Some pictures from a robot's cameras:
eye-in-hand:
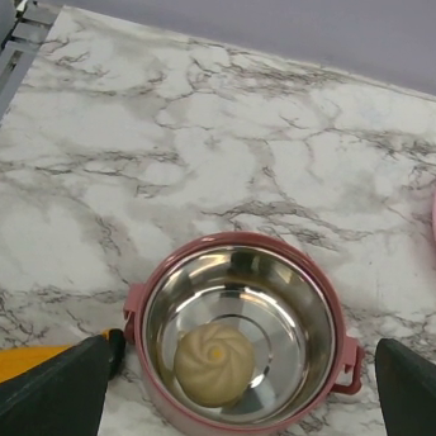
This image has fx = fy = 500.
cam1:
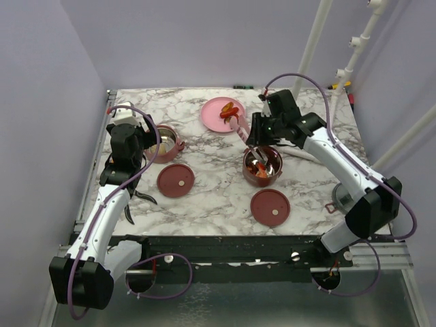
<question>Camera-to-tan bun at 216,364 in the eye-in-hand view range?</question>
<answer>The tan bun at 216,364 in the eye-in-hand view sits about 34.8 centimeters away.</answer>
